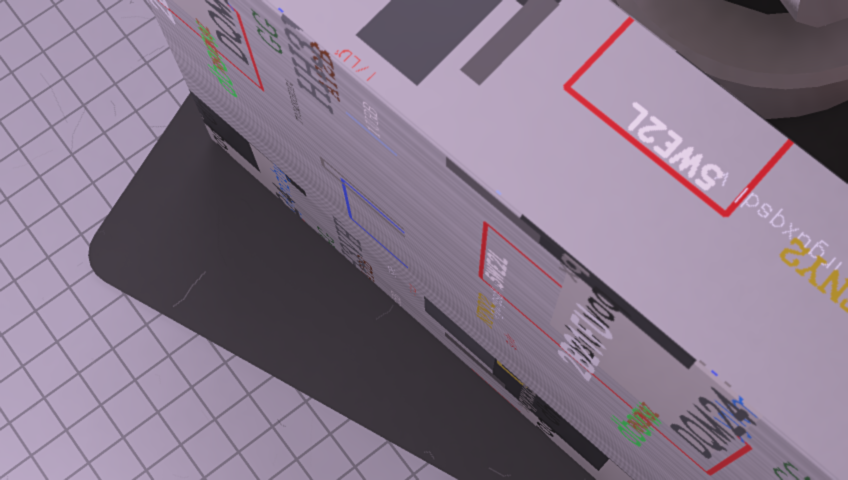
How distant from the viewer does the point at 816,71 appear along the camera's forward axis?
45.2 cm

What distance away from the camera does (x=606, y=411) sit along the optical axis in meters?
0.352

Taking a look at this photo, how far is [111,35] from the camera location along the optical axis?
0.501m

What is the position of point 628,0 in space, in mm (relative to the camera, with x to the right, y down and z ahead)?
(77, -90, 463)

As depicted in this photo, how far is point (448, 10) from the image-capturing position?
29.0 centimetres

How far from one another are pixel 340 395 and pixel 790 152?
0.729ft

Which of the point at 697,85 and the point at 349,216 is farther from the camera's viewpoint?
the point at 349,216

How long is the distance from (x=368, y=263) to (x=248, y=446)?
0.080 meters

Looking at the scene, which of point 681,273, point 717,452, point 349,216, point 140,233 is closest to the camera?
point 681,273

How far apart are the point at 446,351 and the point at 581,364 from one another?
0.129 m

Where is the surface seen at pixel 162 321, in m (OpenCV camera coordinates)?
(-0.099, 0.031, 0.463)

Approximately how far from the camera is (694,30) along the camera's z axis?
1.502 feet

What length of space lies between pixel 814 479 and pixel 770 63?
22.7 centimetres

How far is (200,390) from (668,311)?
23.6 centimetres

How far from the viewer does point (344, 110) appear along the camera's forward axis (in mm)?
312

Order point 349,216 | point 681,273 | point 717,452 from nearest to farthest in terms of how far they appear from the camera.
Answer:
1. point 681,273
2. point 717,452
3. point 349,216

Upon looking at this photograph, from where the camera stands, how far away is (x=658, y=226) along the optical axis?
27.2 cm

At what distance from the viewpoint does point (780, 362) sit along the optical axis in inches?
10.33

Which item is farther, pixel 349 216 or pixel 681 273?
pixel 349 216

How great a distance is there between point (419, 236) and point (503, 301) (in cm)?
3.3

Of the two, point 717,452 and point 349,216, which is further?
point 349,216

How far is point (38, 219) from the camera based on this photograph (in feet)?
1.564

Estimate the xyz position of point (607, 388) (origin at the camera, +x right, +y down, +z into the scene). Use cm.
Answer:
(5.0, 4.0, 33.2)
